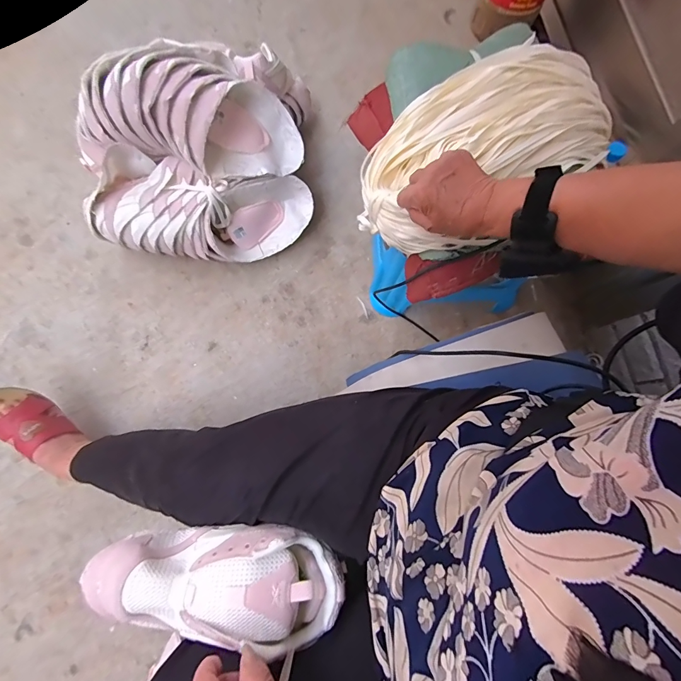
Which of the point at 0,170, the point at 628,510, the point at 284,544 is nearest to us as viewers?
the point at 628,510

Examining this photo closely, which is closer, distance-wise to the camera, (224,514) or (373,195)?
(224,514)

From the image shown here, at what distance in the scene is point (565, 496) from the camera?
0.181 m

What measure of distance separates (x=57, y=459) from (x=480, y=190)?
0.737 m

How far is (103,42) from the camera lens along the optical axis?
36.88 inches

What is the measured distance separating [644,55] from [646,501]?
42.67 inches

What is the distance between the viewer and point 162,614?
1.149 ft

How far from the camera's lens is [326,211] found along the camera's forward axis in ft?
2.759

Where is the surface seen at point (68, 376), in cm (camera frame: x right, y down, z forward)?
(-55.7, 7.3, 75.5)

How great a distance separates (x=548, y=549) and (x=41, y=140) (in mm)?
1207

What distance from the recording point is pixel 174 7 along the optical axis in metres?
0.972

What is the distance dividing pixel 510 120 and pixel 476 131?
0.051 m

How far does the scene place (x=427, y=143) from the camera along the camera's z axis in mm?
472

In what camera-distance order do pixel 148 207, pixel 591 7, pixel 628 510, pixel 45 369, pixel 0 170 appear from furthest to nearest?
pixel 591 7, pixel 0 170, pixel 45 369, pixel 148 207, pixel 628 510

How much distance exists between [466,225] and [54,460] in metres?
0.715

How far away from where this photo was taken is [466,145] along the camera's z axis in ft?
1.505

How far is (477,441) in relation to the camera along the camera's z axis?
0.311 metres

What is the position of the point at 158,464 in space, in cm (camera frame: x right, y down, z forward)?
(-21.8, 14.9, 44.2)

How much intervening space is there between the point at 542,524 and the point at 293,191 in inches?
28.50

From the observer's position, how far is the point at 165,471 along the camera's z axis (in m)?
0.431

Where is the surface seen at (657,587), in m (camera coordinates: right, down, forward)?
(0.128, 0.100, 0.149)

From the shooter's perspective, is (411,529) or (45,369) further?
(45,369)

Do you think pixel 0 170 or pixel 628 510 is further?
pixel 0 170
